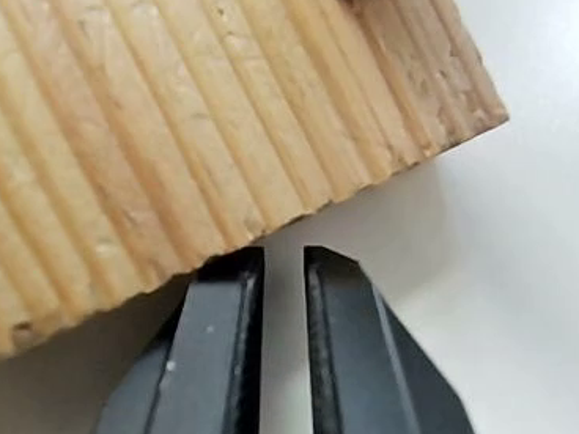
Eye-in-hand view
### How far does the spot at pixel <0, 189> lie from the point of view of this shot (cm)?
6.7 cm

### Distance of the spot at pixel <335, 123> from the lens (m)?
0.086 m

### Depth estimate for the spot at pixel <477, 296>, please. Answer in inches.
4.3 in

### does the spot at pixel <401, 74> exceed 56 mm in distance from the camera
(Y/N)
Y

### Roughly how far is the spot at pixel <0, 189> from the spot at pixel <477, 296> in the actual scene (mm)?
96 mm

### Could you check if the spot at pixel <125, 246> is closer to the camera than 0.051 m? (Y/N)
N

